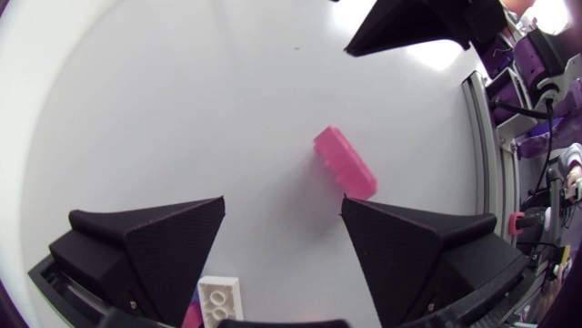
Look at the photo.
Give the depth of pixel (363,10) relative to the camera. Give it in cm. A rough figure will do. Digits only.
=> 26
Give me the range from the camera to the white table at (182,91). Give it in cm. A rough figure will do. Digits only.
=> 21
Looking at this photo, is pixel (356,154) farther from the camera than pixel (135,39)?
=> nope
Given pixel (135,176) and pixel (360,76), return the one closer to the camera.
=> pixel (135,176)
